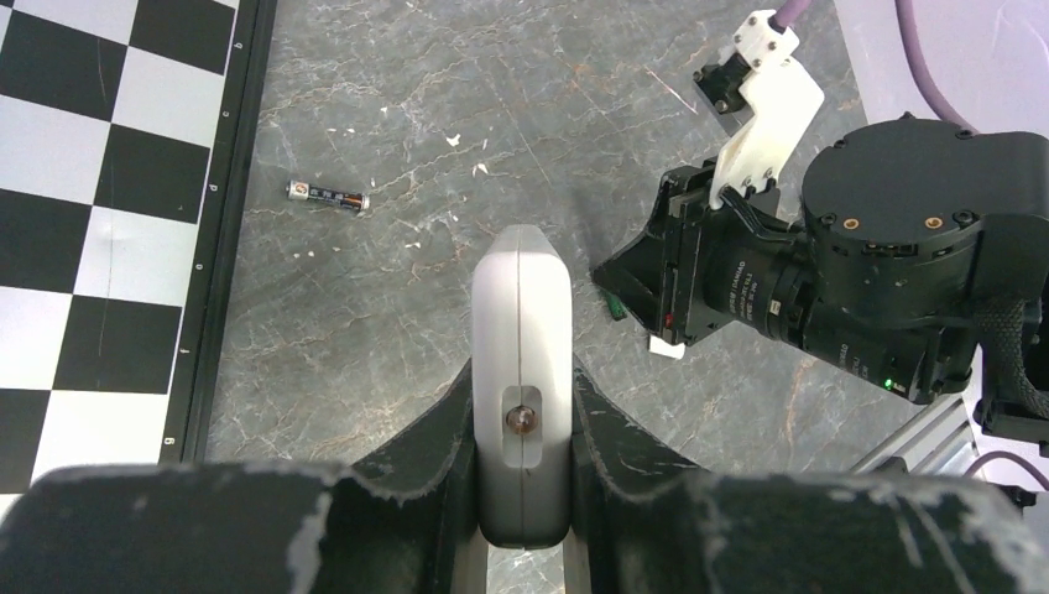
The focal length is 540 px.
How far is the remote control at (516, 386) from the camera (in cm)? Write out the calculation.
Physical size ~ 1.7 cm
Endpoints: (472, 387), (572, 385)
Size in the image = sqrt((572 - 472)**2 + (387 - 385)**2) = 100 px
Distance from the camera = focal length * physical size / size in the image = 540 * 1.7 / 100 = 9.2 cm
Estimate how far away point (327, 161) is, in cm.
29.6
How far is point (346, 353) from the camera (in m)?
0.285
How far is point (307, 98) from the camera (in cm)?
29.5
